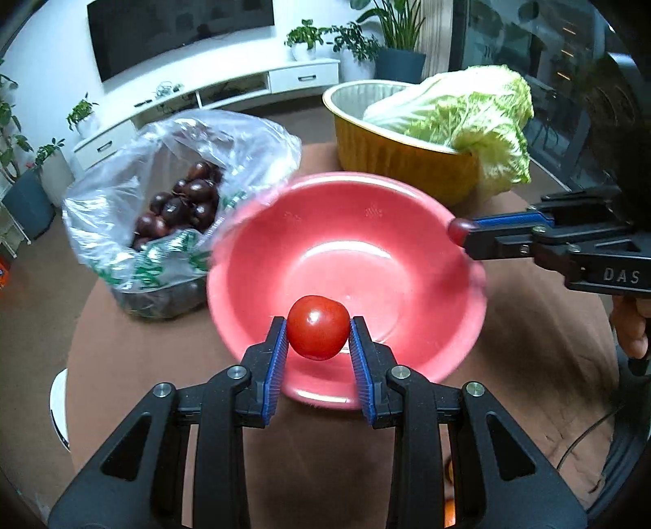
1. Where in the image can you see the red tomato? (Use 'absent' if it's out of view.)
column 318, row 327
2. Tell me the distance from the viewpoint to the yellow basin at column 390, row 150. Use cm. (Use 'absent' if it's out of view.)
22.4
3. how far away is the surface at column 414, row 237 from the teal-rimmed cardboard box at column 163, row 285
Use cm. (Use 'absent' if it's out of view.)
absent
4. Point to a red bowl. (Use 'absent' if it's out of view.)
column 366, row 243
